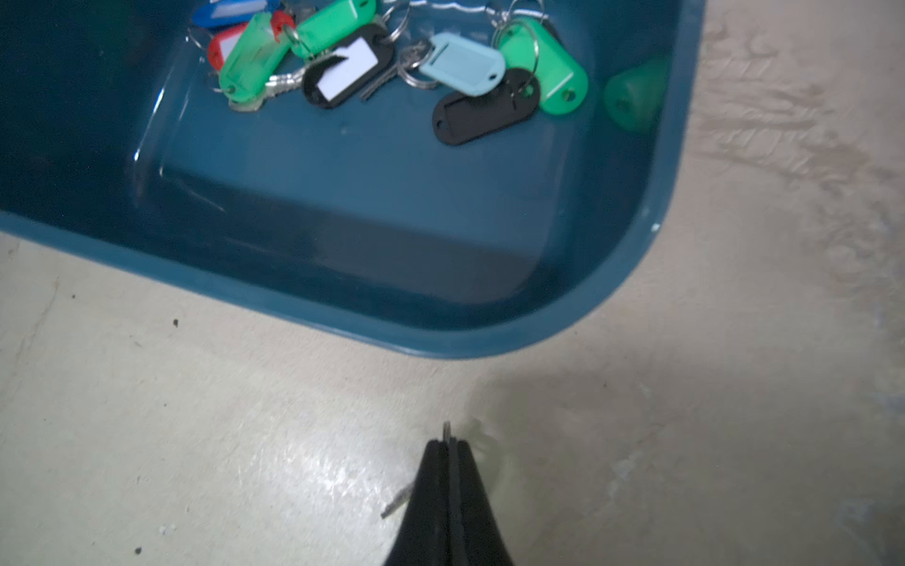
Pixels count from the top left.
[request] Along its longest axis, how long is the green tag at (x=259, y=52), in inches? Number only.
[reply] 1.6
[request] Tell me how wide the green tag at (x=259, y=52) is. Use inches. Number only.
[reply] 0.9
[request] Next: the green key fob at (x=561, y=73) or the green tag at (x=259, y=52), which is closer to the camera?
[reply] green key fob
